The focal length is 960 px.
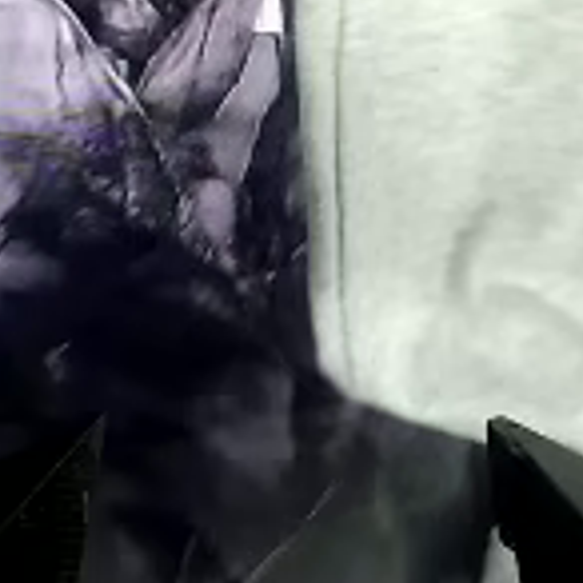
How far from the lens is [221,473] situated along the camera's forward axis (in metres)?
0.270

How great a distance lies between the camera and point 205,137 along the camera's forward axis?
0.711ft

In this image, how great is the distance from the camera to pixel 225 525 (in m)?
0.281

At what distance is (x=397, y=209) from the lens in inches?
10.46

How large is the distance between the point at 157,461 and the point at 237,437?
25mm

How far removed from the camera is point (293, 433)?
281 mm

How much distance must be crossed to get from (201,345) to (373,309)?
2.29 inches

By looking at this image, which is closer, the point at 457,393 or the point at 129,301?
the point at 129,301

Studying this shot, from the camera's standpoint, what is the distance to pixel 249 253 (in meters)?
0.239

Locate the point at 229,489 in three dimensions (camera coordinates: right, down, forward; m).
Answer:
(-0.018, 0.057, 0.275)

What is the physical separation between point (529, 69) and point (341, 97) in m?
0.065

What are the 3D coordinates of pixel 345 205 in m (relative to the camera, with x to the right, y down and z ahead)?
(0.014, -0.023, 0.252)

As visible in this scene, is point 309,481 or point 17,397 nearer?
point 17,397

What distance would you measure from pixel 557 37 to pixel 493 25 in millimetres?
27

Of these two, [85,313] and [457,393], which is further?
[457,393]

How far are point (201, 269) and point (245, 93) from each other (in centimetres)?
4.4

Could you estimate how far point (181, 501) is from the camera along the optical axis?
0.868 ft

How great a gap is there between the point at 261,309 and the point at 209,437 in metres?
0.039

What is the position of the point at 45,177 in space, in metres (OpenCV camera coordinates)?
(-0.051, -0.024, 0.197)

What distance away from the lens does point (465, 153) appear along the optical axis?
0.887 feet

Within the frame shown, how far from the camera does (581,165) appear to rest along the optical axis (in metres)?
0.300
